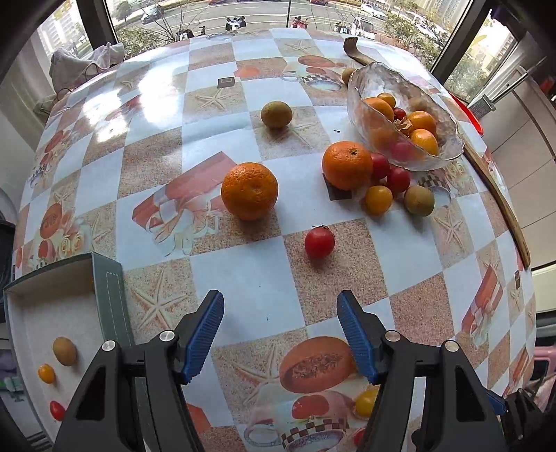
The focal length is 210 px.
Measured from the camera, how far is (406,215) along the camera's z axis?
0.525ft

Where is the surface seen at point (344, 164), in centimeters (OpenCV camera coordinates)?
(4.4, -4.9, 13.6)

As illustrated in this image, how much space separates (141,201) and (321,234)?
14.2 cm

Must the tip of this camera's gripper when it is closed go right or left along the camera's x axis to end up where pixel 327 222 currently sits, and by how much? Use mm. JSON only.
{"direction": "right", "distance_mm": 34}

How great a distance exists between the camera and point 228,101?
0.183m

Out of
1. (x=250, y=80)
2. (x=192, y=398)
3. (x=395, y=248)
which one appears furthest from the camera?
(x=250, y=80)

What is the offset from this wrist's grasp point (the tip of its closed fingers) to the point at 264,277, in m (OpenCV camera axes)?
(-0.010, -0.009, 0.008)

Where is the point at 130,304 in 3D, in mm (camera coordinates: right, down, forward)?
(-110, 49, 124)

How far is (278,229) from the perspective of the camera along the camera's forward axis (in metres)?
0.148

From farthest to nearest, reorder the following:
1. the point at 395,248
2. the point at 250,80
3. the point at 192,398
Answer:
the point at 250,80
the point at 395,248
the point at 192,398

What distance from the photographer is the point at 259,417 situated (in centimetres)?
10.9

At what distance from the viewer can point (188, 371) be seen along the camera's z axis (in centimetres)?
6.2

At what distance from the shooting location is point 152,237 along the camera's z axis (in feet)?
0.458

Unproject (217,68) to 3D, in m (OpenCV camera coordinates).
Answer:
(-0.080, -0.216, 0.202)

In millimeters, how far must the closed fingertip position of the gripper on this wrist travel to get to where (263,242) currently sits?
36

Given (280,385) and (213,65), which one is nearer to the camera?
(280,385)

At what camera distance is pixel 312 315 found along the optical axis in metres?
0.133

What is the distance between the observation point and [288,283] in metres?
0.138

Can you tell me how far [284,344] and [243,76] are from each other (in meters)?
0.272

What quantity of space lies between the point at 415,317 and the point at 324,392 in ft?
0.296

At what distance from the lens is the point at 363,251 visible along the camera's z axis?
14.8 centimetres

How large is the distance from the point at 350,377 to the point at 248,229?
129mm

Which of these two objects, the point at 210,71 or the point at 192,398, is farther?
the point at 210,71

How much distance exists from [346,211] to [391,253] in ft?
0.159

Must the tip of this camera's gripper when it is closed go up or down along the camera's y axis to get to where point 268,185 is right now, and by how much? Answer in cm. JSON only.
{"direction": "up", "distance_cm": 6.6}

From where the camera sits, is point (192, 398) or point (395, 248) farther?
point (395, 248)

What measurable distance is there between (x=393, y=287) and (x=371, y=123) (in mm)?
126
